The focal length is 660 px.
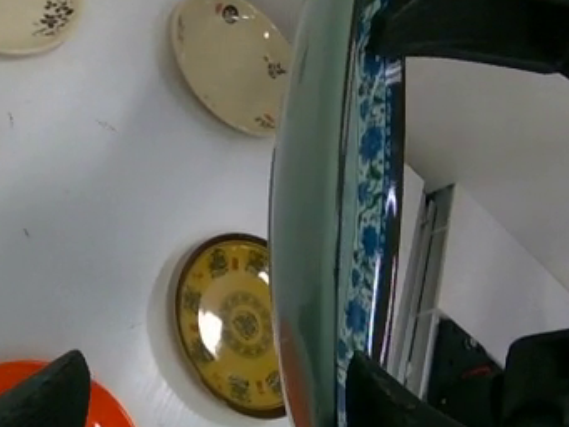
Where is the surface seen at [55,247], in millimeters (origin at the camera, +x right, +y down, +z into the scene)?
(-156, 23, 439)

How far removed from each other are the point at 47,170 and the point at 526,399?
0.422 meters

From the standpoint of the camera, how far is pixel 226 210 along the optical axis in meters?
0.557

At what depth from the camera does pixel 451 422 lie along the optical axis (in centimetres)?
10.2

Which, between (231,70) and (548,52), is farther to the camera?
(231,70)

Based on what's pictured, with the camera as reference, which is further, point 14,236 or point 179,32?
point 179,32

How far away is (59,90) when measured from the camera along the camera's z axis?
49.2 cm

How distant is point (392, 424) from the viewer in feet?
0.333

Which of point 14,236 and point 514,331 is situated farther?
point 514,331

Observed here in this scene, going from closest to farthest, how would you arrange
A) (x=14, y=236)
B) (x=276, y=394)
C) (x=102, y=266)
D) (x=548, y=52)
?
(x=548, y=52) → (x=14, y=236) → (x=102, y=266) → (x=276, y=394)

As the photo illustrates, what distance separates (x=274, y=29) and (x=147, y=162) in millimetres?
233

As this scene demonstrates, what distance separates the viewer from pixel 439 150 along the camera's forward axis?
782 millimetres

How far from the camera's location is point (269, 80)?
2.152ft

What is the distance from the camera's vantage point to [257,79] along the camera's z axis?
2.119 feet

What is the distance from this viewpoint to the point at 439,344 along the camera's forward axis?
2.183ft

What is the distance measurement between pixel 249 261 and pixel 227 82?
0.177 meters

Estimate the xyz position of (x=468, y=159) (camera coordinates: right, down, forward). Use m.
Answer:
(0.210, -0.060, 0.783)

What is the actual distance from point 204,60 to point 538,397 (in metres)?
0.409

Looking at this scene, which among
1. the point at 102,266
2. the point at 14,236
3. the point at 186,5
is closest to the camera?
the point at 14,236

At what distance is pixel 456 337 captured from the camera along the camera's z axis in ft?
2.255

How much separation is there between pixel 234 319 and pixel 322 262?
0.402 metres

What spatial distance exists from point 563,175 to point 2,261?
61.4 centimetres

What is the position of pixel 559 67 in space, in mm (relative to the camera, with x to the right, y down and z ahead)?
(97, -51, 245)
